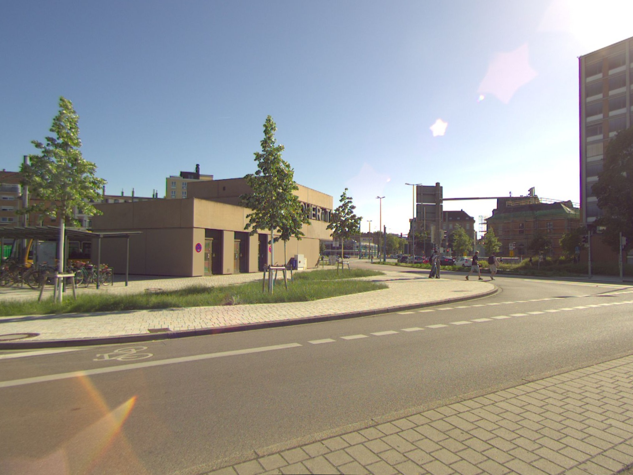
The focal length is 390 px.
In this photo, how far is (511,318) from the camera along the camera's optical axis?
27.8ft

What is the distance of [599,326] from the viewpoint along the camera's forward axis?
7.55m

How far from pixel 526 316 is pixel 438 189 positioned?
62.2ft

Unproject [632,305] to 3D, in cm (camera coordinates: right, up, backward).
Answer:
(850, -175, -1049)

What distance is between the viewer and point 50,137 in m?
11.4

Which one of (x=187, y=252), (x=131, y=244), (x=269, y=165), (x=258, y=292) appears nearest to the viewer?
(x=258, y=292)

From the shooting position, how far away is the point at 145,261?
2464 cm

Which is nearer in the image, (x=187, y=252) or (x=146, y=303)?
(x=146, y=303)

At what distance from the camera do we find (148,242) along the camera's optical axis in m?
24.5

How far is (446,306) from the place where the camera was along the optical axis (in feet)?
34.6

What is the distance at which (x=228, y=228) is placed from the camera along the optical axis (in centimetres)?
2647

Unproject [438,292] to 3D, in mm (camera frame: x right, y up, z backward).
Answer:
(4191, -1821, -13373)

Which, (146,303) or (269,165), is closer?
(146,303)

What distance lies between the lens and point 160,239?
2416 cm

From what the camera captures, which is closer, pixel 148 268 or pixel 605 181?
pixel 148 268

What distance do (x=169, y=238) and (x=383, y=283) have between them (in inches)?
538

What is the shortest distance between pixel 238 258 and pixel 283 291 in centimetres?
1651

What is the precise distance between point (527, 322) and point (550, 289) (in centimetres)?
890

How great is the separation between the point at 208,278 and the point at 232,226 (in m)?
6.24

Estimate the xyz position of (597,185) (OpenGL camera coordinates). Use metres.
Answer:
(33.62, 6.03, -46.68)

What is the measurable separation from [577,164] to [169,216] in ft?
255

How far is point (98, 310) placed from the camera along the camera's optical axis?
994 centimetres

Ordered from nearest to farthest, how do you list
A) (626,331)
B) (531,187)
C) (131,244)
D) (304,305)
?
(626,331) → (304,305) → (131,244) → (531,187)
